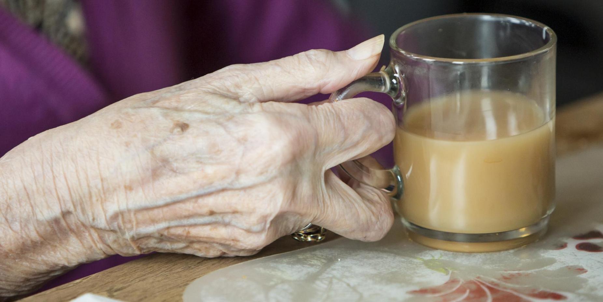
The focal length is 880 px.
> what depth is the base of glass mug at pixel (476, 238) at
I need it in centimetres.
about 38.9 centimetres
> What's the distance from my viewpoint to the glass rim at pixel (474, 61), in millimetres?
about 363 millimetres
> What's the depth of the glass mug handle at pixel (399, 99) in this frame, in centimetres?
about 39.3 centimetres
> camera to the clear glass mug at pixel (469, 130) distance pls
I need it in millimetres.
about 376 millimetres
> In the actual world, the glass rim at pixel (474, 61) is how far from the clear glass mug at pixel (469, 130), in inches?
about 1.2 inches
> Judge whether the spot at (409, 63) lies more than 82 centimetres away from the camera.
no
